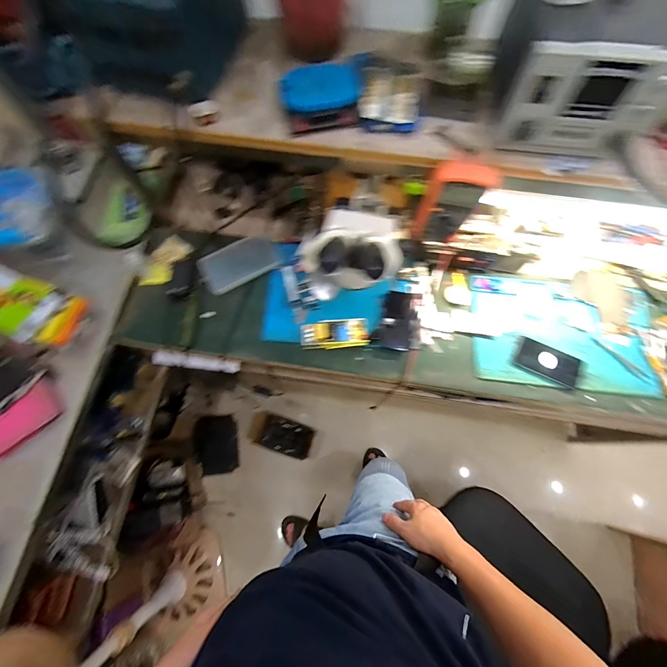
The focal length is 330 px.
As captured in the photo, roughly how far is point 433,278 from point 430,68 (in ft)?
1.286

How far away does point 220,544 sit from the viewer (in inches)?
47.93

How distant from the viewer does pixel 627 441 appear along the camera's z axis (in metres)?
1.210

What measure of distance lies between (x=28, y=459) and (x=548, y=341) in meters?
1.082

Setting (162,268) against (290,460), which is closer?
(162,268)

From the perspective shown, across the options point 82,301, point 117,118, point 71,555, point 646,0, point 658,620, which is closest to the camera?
point 646,0

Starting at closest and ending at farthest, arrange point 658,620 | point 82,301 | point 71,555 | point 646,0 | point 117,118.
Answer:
1. point 646,0
2. point 117,118
3. point 82,301
4. point 71,555
5. point 658,620

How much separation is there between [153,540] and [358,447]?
0.827 metres

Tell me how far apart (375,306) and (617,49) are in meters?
0.508

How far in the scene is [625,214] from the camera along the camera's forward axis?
29.92 inches

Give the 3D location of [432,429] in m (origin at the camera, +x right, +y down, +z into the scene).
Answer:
(0.411, 0.398, 1.362)

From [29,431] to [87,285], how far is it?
0.986 ft

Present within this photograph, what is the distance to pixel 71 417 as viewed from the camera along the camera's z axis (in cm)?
64.7

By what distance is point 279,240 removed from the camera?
0.814m

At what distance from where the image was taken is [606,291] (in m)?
0.753

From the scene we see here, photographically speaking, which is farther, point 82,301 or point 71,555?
point 71,555

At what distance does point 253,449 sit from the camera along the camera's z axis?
132.0 centimetres

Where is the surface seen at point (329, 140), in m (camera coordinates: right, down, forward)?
(-0.007, -0.311, 0.530)

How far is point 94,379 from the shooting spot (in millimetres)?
679

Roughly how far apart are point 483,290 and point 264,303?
511 millimetres

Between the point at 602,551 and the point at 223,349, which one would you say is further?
the point at 602,551

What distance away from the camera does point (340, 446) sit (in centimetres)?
130.9

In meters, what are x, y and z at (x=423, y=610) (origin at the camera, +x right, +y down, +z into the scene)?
(0.101, 0.309, 0.366)
